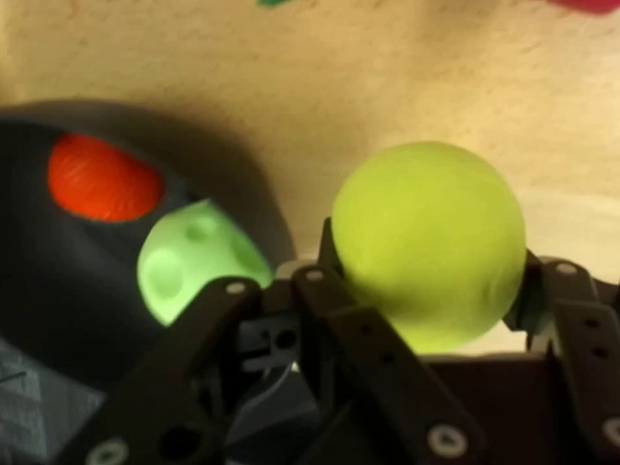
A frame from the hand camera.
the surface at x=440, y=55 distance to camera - 176 millimetres.
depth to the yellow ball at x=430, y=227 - 121 millimetres.
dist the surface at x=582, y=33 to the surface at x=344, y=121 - 93 millimetres.
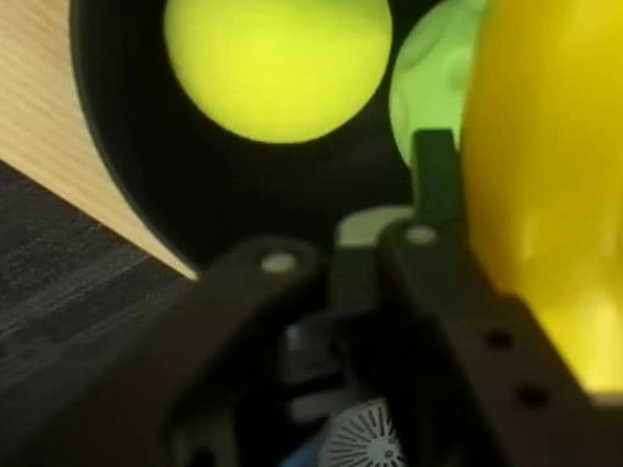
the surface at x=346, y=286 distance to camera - 124 millimetres.
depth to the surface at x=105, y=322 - 1383 millimetres.
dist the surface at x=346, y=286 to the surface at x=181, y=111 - 142 millimetres.
